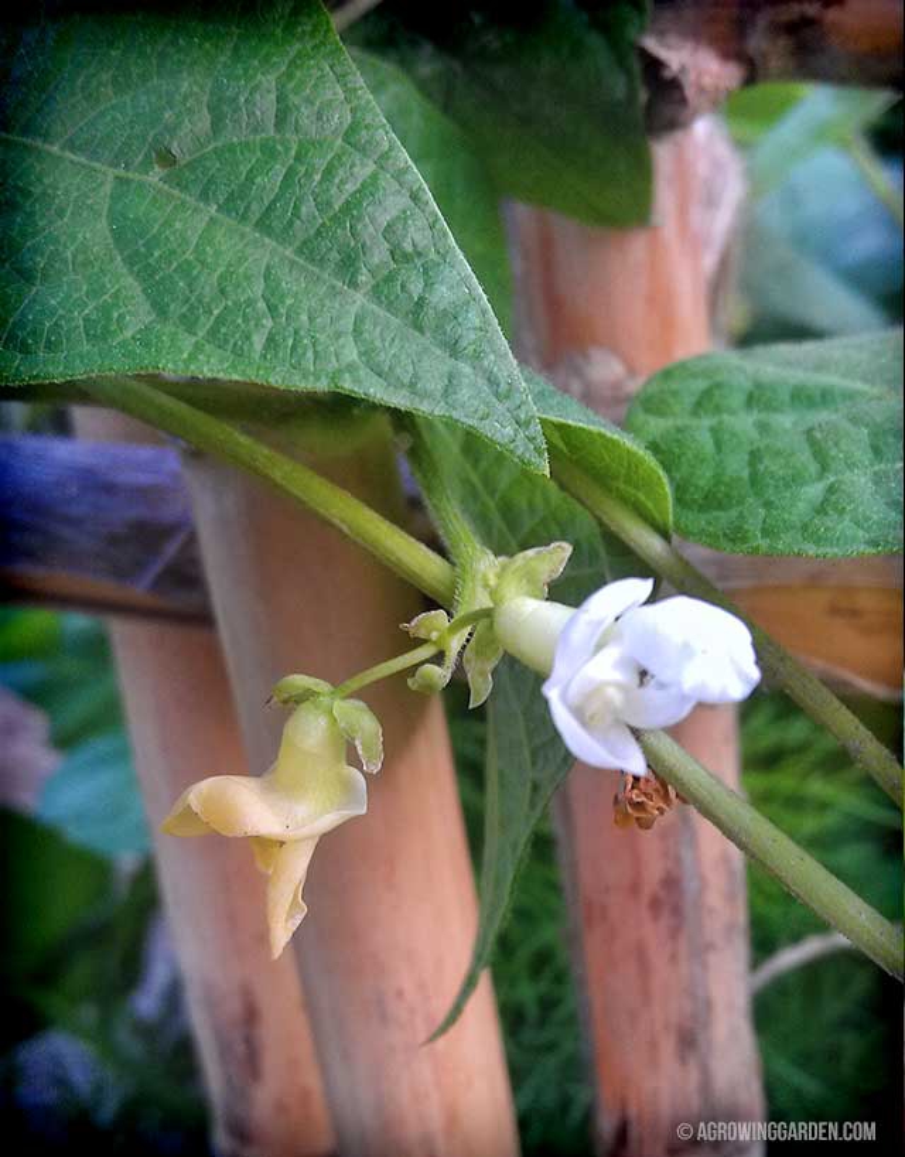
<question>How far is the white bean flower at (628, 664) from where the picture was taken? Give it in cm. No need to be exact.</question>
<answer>It's roughly 13 cm from the lens.</answer>
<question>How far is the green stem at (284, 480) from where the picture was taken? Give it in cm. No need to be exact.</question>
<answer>It's roughly 16 cm from the lens.</answer>
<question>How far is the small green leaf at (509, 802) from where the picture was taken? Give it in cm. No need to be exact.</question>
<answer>It's roughly 18 cm from the lens.</answer>
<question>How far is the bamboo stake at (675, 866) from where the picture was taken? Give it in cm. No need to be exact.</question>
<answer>It's roughly 22 cm from the lens.</answer>
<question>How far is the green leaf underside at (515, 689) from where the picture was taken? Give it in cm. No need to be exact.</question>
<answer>It's roughly 17 cm from the lens.</answer>
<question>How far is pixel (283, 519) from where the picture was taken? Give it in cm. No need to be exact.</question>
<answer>It's roughly 19 cm from the lens.</answer>
